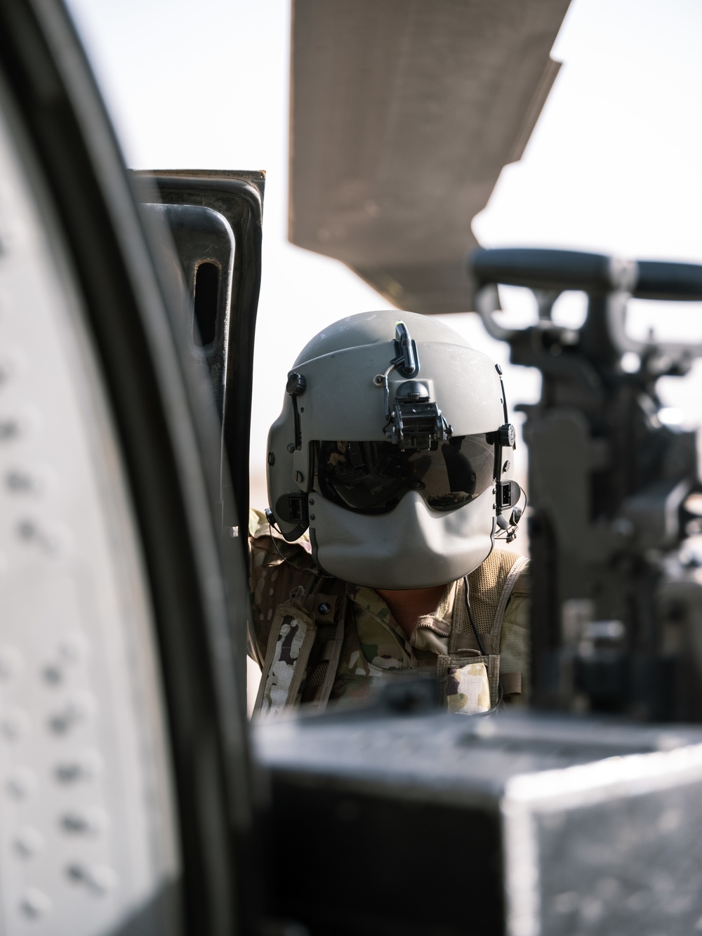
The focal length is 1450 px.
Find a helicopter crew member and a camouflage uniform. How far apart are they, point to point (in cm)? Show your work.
Helicopter crew member: at (389, 522), depth: about 154.5 cm
Camouflage uniform: at (369, 638), depth: about 165.2 cm
Gap across the image: about 13.7 cm
Depth gap = 165.2 - 154.5 = 10.7 cm
Straight-line distance = sqrt(gap across the image^2 + depth gap^2) = sqrt(13.7^2 + 10.7^2) = 17.4 cm
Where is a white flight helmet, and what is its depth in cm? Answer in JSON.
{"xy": [392, 452], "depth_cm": 154.0}
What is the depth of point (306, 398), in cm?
162.0
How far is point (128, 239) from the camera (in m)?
0.82
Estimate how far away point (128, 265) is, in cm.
82.0
